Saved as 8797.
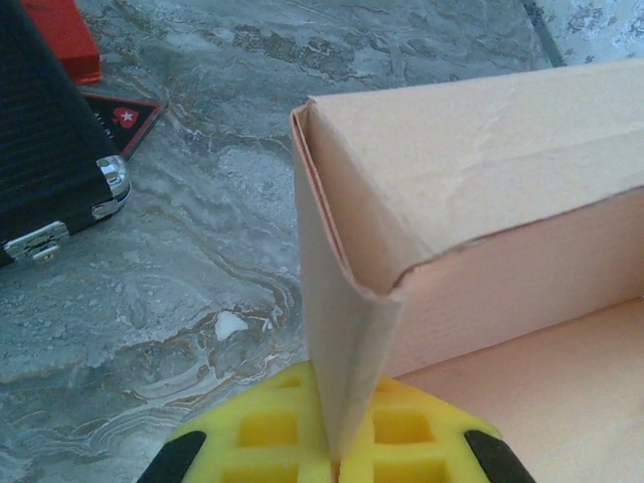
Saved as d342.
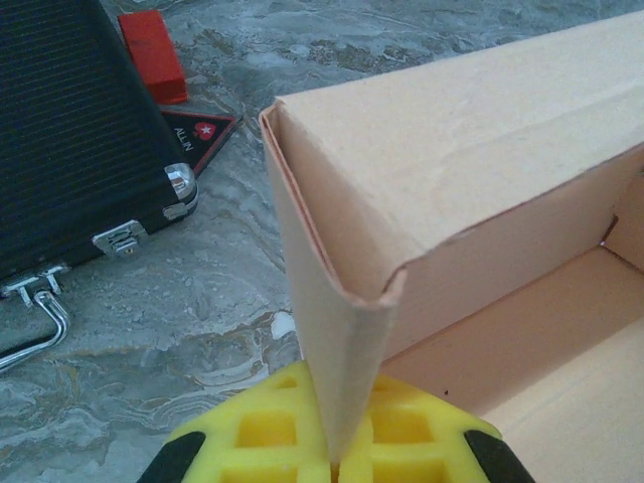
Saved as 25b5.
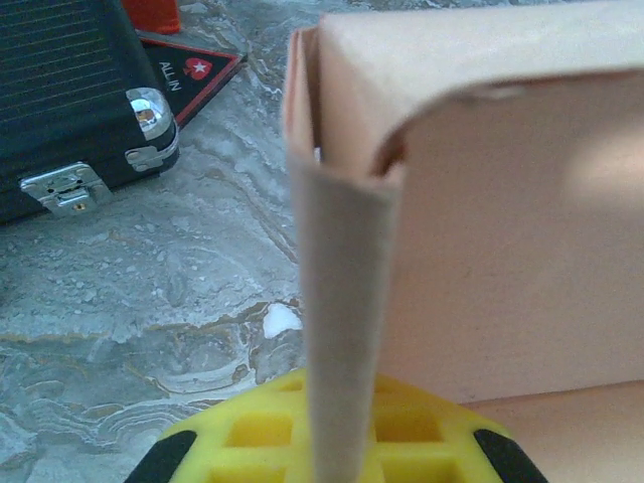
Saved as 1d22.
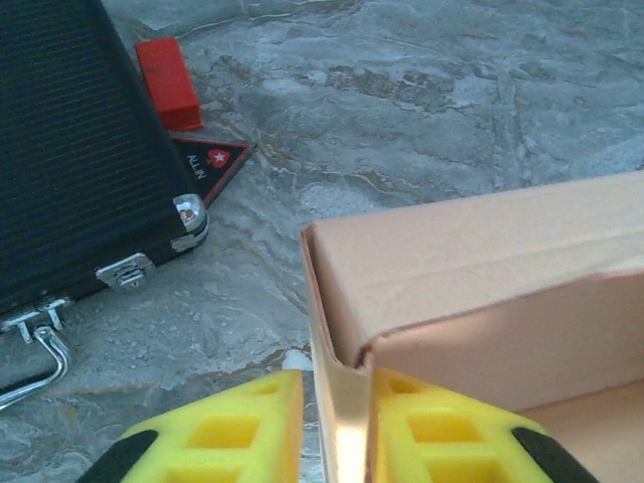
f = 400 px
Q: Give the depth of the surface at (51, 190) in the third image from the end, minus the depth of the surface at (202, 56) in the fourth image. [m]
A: -0.116 meters
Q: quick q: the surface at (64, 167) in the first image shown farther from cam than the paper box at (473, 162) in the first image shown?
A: yep
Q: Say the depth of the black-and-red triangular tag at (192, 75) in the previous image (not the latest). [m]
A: approximately 0.231 meters
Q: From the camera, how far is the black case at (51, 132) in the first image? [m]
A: approximately 0.186 meters
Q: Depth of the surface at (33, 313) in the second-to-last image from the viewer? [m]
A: approximately 0.189 meters
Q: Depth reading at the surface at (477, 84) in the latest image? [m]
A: approximately 0.372 meters
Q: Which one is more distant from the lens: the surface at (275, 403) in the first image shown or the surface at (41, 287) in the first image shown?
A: the surface at (41, 287) in the first image shown
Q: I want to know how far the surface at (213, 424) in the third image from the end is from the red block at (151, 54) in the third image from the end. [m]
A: approximately 0.287 meters
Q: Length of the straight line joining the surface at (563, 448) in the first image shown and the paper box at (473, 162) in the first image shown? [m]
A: approximately 0.125 meters
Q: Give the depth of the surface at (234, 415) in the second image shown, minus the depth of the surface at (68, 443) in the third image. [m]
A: -0.112 meters
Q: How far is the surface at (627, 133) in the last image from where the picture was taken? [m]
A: approximately 0.393 meters
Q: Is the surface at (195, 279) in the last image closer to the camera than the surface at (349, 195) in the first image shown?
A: nope
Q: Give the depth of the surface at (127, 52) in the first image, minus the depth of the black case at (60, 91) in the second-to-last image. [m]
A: 0.129 meters
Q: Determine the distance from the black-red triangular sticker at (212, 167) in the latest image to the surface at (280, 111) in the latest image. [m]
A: approximately 0.077 meters
